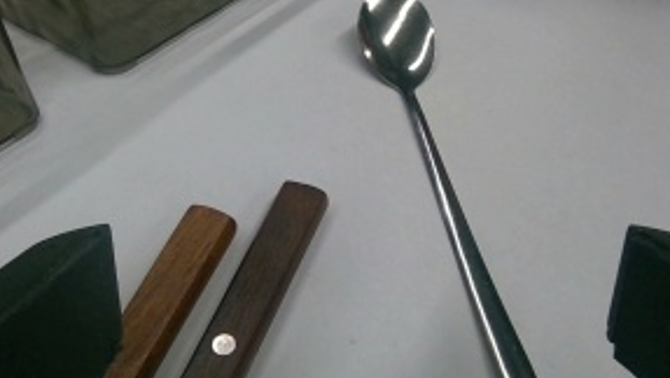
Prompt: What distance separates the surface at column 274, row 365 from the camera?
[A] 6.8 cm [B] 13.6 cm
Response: B

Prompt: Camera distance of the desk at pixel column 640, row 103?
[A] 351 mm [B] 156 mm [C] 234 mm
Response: C

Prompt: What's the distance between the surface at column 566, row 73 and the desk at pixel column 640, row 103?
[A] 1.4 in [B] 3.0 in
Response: A

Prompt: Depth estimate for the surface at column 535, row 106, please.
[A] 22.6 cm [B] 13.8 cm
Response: A

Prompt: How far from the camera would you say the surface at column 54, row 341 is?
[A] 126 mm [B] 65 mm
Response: B

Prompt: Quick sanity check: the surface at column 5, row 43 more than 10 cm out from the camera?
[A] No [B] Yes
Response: B

